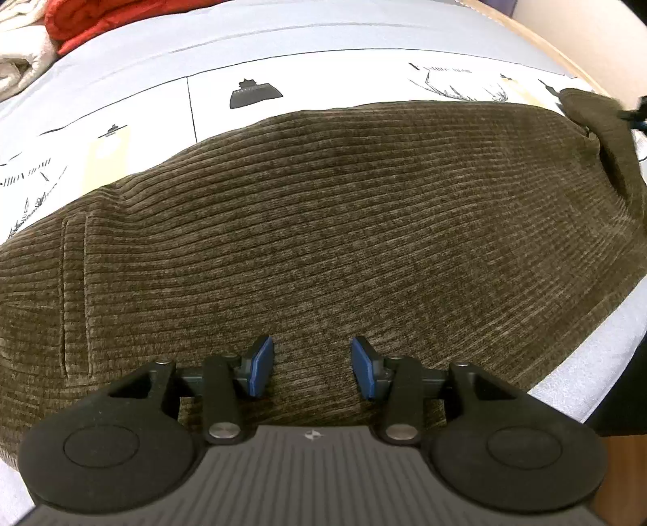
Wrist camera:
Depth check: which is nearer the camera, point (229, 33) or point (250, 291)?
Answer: Point (250, 291).
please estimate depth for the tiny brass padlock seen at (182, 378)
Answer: Not in frame.
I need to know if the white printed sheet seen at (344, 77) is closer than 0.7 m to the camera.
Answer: Yes.
